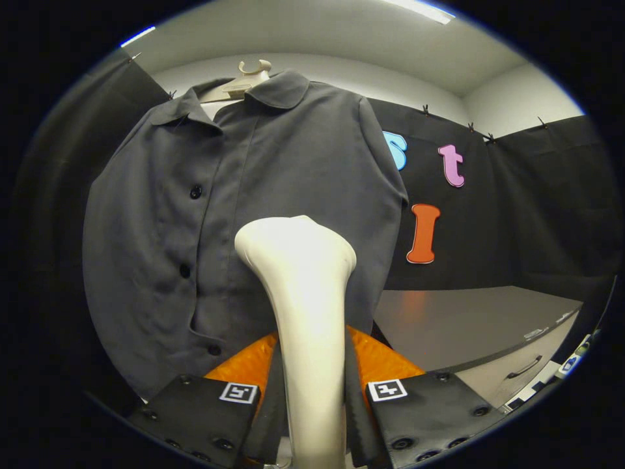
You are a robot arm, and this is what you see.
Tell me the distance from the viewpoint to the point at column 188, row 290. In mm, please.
196 mm
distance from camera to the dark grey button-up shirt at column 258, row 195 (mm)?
222 mm
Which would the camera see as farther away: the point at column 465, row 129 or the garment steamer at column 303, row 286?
the point at column 465, row 129
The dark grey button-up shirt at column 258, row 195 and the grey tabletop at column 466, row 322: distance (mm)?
359 mm
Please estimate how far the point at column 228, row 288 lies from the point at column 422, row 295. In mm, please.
392 mm
